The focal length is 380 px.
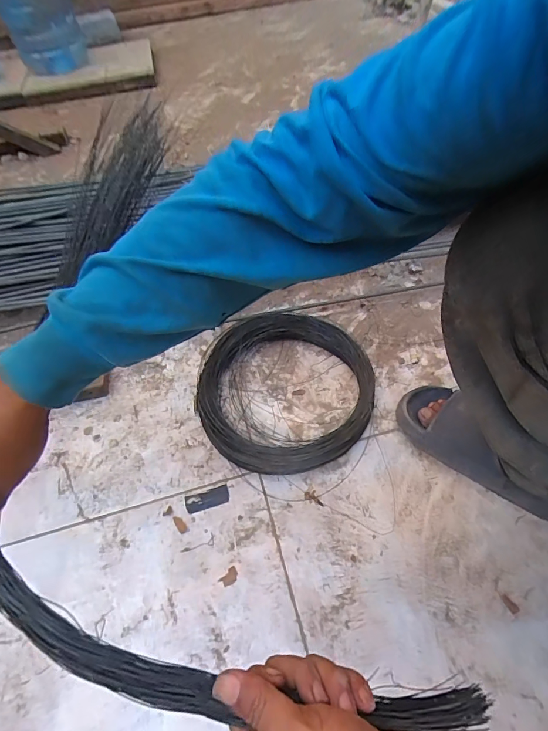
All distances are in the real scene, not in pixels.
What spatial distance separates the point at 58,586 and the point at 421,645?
48.2cm

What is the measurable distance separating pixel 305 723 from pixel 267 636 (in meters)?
0.30

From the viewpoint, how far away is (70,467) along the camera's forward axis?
2.067ft

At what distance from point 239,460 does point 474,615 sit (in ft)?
1.21

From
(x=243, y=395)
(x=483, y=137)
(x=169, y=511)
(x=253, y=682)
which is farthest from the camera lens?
(x=243, y=395)

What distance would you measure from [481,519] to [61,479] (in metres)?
0.64

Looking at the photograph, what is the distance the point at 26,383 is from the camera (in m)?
0.25

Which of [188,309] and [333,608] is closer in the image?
[188,309]

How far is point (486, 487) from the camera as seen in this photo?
562mm

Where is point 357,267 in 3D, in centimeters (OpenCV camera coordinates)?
(6.9, -8.1, 31.9)

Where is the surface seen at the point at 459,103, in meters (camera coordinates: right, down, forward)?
(0.098, -0.138, 0.203)

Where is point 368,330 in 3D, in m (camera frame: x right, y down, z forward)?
(0.185, -0.068, 0.754)

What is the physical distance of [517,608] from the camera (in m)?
0.48

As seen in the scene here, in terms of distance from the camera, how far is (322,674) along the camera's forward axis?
0.26m

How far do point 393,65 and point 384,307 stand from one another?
0.60 meters

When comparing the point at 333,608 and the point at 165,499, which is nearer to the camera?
the point at 333,608

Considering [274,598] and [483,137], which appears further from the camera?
[274,598]

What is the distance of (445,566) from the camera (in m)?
0.52

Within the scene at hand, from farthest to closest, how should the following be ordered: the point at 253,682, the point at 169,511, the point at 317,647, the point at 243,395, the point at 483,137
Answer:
the point at 243,395 → the point at 169,511 → the point at 317,647 → the point at 253,682 → the point at 483,137

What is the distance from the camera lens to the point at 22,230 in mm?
873

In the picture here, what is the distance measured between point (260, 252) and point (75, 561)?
52.8cm

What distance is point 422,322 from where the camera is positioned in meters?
0.76

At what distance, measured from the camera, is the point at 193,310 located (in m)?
0.29
